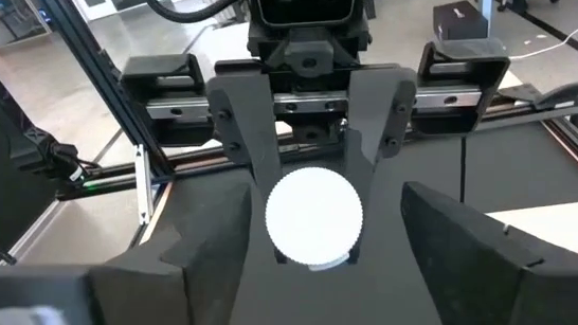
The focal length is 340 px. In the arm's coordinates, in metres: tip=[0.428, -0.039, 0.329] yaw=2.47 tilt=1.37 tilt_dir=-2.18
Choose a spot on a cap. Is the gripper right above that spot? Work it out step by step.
Cap: at (313, 216)
Going straight down, the gripper lands at: (325, 194)
Error right in the image ~ -0.003 m
Error up in the image ~ -0.012 m
Image right, in the arm's axes = (cos(yaw), sin(yaw)) = (cos(2.47), sin(2.47)) = (-0.783, 0.622)
Image up, in the arm's axes = (-sin(yaw), cos(yaw)) = (-0.622, -0.783)
Move = error right * image right + error up * image up = -0.003 * (-0.783, 0.622) + (-0.012) * (-0.622, -0.783) = (0.010, 0.008) m
New position = tip + move = (0.428, -0.039) + (0.010, 0.008) = (0.438, -0.031) m
Length of the move = sqrt(0.010**2 + 0.008**2) = 0.013 m
Lined up (within 0.02 m)? 0.013 < 0.02, so yes
